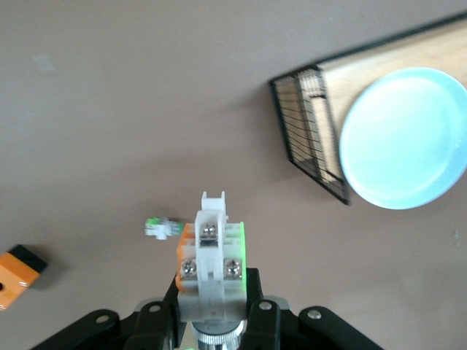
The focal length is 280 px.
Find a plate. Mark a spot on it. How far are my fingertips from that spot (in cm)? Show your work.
Where the fingertips would meet: at (218, 285), depth ~ 16.4 cm
Plate: at (403, 145), depth ~ 38.8 cm
Ahead = object depth - fingertip depth = 38.8 - 16.4 = 22.4 cm
Right of the fingertips ~ 24.1 cm
Down from the fingertips ~ -10.7 cm
Straight-line distance = sqrt(ahead**2 + right**2 + down**2) = sqrt(22.4**2 + 24.1**2 + (-10.7)**2) = 34.6 cm
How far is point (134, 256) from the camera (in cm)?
58.1
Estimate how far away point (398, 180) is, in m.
0.401
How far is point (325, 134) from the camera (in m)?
0.377
